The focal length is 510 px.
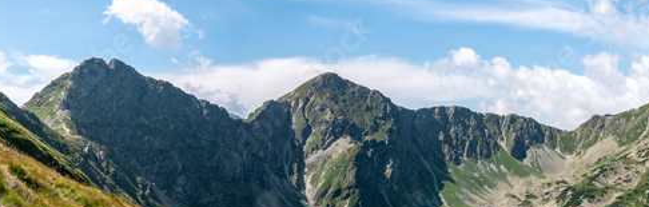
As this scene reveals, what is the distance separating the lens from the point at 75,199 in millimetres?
18435

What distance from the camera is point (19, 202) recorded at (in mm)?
13734

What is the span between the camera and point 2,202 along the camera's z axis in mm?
13586

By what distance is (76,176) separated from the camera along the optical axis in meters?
69.4

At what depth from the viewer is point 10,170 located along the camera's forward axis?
17.4 m

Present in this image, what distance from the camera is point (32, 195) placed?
1514 centimetres
